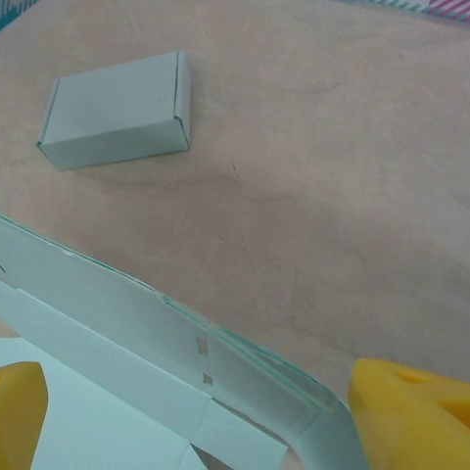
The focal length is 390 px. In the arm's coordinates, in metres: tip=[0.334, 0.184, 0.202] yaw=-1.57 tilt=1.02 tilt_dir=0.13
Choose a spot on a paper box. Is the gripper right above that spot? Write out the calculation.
Paper box: at (123, 112)
Where the gripper would land: (247, 429)
Error right in the image ≈ -0.099 m
Error up in the image ≈ 0.287 m
Image right, in the arm's axes = (cos(yaw), sin(yaw)) = (cos(-1.57), sin(-1.57)) = (0.001, -1.000)
Image up, in the arm's axes = (-sin(yaw), cos(yaw)) = (1.000, 0.001)
Move = error right × image right + error up × image up = -0.099 × (0.001, -1.000) + 0.287 × (1.000, 0.001) = (0.287, 0.099) m
Goal = tip + move = (0.334, 0.184) + (0.287, 0.099) = (0.621, 0.283) m
Distance to move = √(0.287² + 0.099²) = 0.304 m
Lined up (within 0.02 m)? 0.304 ≥ 0.02, so no
